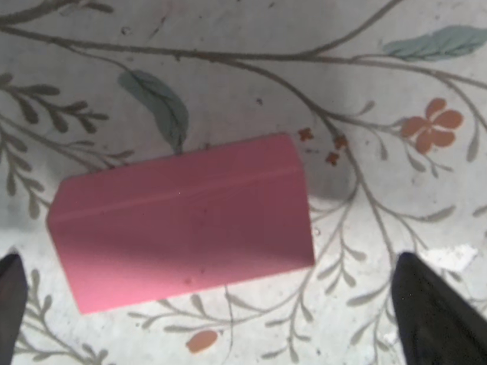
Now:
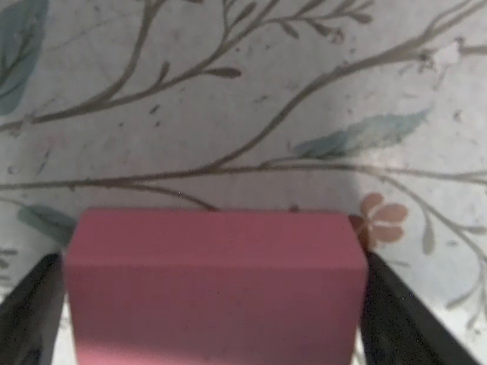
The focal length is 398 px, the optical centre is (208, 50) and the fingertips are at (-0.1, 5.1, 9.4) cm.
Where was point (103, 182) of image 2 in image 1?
[208, 55]
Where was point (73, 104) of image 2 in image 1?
out of view
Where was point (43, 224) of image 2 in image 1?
[141, 92]
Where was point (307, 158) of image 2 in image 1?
[392, 58]
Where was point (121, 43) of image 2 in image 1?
out of view
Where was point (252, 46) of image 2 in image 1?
out of view
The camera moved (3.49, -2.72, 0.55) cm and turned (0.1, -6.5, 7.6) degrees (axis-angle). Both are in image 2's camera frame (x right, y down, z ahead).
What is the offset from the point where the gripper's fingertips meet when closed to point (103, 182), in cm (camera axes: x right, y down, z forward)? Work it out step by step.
Same point in image 1: (208, 55)
Lens distortion: small
With the camera's turn undone = (208, 55) rotated by (-0.1, 6.5, -7.6) degrees = (254, 53)
Shift in x = 254 − 103 = 151 px
Pixels from centre = 254 − 208 = 46 px
Depth = (focal length × move right − pixels from centre × move ahead) / shift = (398 × 3.49 − 46 × 0.55) / 151 = (1389.02 − 25.3) / 151 = 1363.72 / 151 = 9.0 cm
Right of the camera ≈ -2.4 cm
Down from the camera ≈ 2.8 cm
From the fingertips = (right, down, depth) − fingertips = (-2.4, 2.8, 9.0) − (-0.1, 5.1, 9.4) = (-2.3, -2.3, -0.4) cm
Would closing now pinch that exact spot? no
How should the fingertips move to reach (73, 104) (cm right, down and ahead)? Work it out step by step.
Same point in image 1: out of view, so can't triangulate
Depth ≈ 8.4 cm
Right of the camera = (x − centre x) × depth / focal length = (73 − 208) × 8.4 / 398 = -2.8 cm
Down from the camera = (y − centre y) × depth / focal length = (104 − 50) × 8.4 / 398 = 1.1 cm
From the fingertips = (right, down, depth) − fingertips = (-2.8, 1.1, 8.4) − (-0.1, 5.1, 9.4) = (-2.7, -4.0, -1.0) cm
Would closing now pinch that exact spot? no
